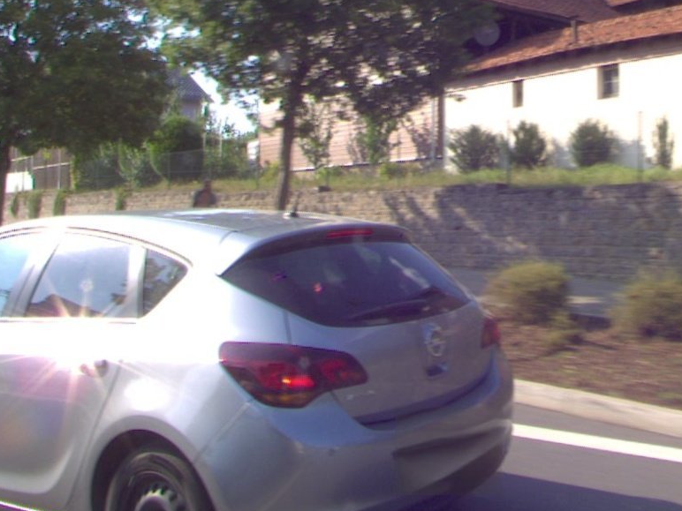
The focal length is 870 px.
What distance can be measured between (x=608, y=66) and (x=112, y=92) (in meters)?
10.7

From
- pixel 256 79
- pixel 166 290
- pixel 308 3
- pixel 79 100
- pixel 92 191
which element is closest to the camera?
pixel 166 290

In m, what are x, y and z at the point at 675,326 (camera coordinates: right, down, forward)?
(3.22, 0.67, 8.04)

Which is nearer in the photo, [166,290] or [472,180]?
[166,290]

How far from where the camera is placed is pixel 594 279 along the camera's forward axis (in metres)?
15.0

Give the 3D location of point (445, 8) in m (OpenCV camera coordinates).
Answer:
(1.34, -3.02, 10.83)

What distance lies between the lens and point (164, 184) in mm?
31409

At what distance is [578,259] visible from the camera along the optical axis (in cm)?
1554

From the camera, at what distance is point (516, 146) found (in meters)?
20.2

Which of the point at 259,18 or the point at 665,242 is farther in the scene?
the point at 665,242

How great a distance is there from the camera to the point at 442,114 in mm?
24028

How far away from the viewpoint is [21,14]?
19.2 m

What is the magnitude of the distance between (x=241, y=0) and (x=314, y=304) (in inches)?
290

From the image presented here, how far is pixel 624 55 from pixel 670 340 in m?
12.6

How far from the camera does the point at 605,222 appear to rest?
15.0 meters

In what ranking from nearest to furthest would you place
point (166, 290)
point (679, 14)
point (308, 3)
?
1. point (166, 290)
2. point (308, 3)
3. point (679, 14)

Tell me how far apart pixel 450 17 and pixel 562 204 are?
236 inches

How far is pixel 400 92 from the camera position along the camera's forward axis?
527 inches

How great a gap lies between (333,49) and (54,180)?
125 ft

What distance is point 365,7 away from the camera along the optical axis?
1088 cm

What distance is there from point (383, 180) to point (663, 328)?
1676cm

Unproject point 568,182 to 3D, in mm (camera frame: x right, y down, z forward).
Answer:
(4384, -1351, 16250)

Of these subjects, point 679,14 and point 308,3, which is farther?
point 679,14
